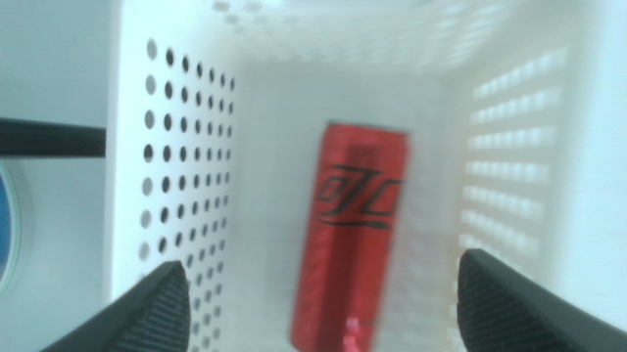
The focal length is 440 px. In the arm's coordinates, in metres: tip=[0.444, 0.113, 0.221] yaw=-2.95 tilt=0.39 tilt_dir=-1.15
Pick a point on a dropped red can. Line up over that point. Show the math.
Dropped red can: pixel (355, 248)
Going straight down, the gripper lands at: (342, 241)
Error right in the picture ≈ 0.006 m
Error up in the picture ≈ -0.003 m
Picture right, in the arm's axes = (cos(yaw), sin(yaw)) = (cos(-2.95), sin(-2.95)) = (-0.982, -0.190)
Picture up, in the arm's axes = (-sin(yaw), cos(yaw)) = (0.190, -0.982)
Move = error right * picture right + error up * picture up = 0.006 * (-0.982, -0.190) + (-0.003) * (0.190, -0.982) = (-0.006, 0.002) m
Goal = tip + move = (0.444, 0.113) + (-0.006, 0.002) = (0.438, 0.115) m
Length of the move = sqrt((-0.006)^2 + 0.002^2) = 0.006 m
Lined up to begin with (within 0.02 m)? 0.006 < 0.02, so yes
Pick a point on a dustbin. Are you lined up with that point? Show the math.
Dustbin: pixel (168, 197)
Going straight down, the gripper lands at: (342, 241)
Error right in the picture ≈ -0.080 m
Error up in the picture ≈ 0.026 m
Picture right, in the arm's axes = (cos(yaw), sin(yaw)) = (cos(-2.95), sin(-2.95)) = (-0.982, -0.190)
Picture up, in the arm's axes = (-sin(yaw), cos(yaw)) = (0.190, -0.982)
Move = error right * picture right + error up * picture up = -0.080 * (-0.982, -0.190) + 0.026 * (0.190, -0.982) = (0.084, -0.010) m
Goal = tip + move = (0.444, 0.113) + (0.084, -0.010) = (0.528, 0.103) m
Length of the move = sqrt(0.084^2 + (-0.010)^2) = 0.085 m
Lined up (within 0.02 m)? 0.085 >= 0.02, so no
